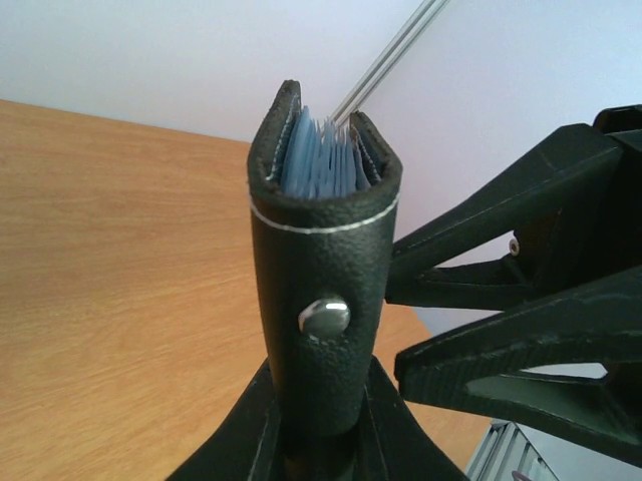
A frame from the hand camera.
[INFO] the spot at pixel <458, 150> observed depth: 77.2 centimeters
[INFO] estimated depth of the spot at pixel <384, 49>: 82.2 centimeters
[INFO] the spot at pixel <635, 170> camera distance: 10.7 centimeters
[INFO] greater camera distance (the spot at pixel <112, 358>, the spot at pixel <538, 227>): the spot at pixel <112, 358>
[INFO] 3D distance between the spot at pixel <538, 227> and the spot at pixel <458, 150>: 69.6 centimeters
